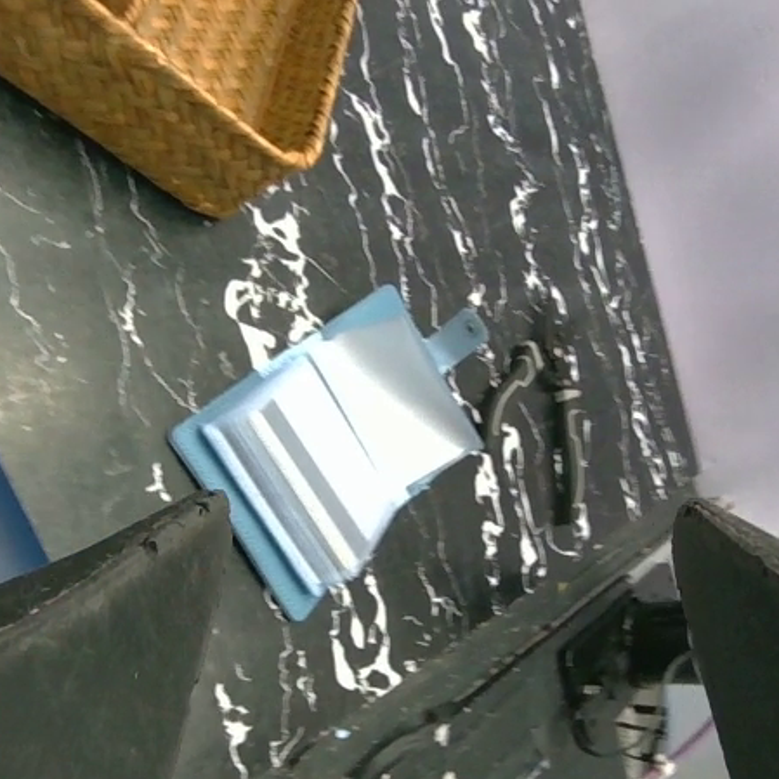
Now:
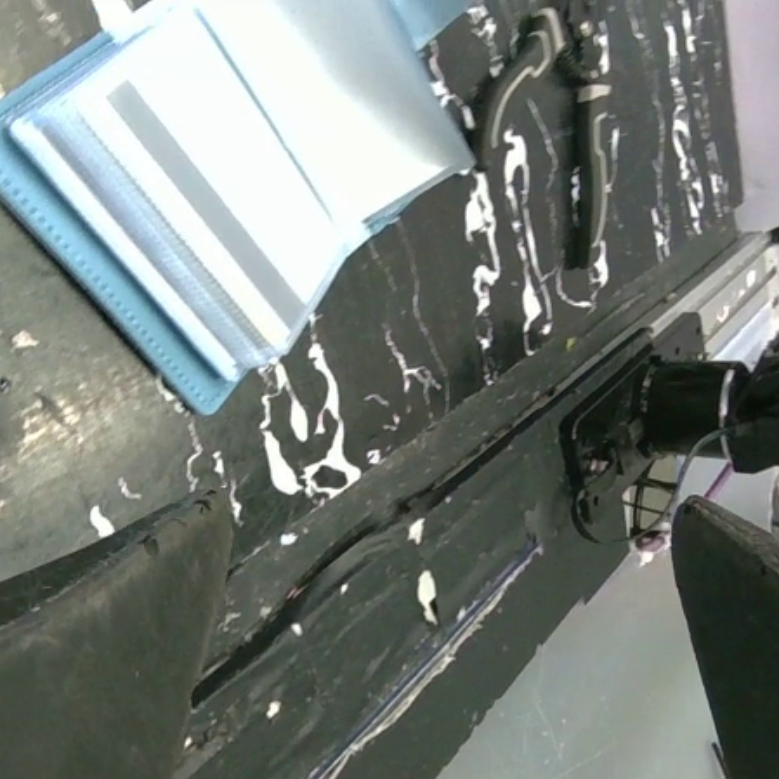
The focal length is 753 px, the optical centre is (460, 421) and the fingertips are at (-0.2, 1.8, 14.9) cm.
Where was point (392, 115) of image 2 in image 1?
[427, 414]
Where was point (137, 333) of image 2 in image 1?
[258, 558]
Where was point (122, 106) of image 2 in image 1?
[268, 415]
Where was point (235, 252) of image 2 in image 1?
[326, 505]
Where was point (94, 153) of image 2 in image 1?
[251, 443]
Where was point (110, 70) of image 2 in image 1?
[261, 393]
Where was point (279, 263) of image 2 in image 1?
[353, 512]
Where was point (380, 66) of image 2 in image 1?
[419, 385]
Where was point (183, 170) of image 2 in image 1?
[298, 452]
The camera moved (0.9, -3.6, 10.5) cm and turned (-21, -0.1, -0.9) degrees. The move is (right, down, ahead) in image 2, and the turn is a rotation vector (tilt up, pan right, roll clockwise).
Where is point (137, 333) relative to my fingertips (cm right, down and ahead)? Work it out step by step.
Same point in image 1: (258, 558)
Lens distortion: small
Without the rotation = (258, 558) rotated by (21, 0.1, 0.9) degrees = (259, 276)
Shift in x = 259 - 137 = 122 px
Pixels from centre = 259 - 460 = -201 px
Depth = (focal length * move right - pixels from centre * move ahead) / shift = (753 * 0.9 - (-201) * 10.5) / 122 = (677.7 - (-2110.5)) / 122 = 2788.2 / 122 = 22.9 cm
Right of the camera = (x - centre x) * depth / focal length = (137 - 460) * 22.9 / 753 = -9.8 cm
Down from the camera = (y - centre y) * depth / focal length = (333 - 421) * 22.9 / 753 = -2.7 cm
Offset = (right, down, depth) - fingertips = (-9.8, -2.7, 22.9) - (-0.2, 1.8, 14.9) = (-9.6, -4.5, 8.0) cm
Between the fingers? no
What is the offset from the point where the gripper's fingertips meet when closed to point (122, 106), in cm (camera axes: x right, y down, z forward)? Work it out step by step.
Same point in image 1: (268, 415)
Lens distortion: small
Without the rotation = (268, 415) rotated by (21, 0.1, 0.9) degrees = (257, 122)
Shift in x = 257 - 122 = 135 px
Pixels from centre = 257 - 460 = -203 px
Depth = (focal length * move right - pixels from centre * move ahead) / shift = (753 * 0.9 - (-203) * 10.5) / 135 = (677.7 - (-2131.5)) / 135 = 2809.2 / 135 = 20.8 cm
Right of the camera = (x - centre x) * depth / focal length = (122 - 460) * 20.8 / 753 = -9.3 cm
Down from the camera = (y - centre y) * depth / focal length = (106 - 421) * 20.8 / 753 = -8.7 cm
Offset = (right, down, depth) - fingertips = (-9.3, -8.7, 20.8) - (-0.2, 1.8, 14.9) = (-9.1, -10.5, 5.9) cm
Between the fingers? no
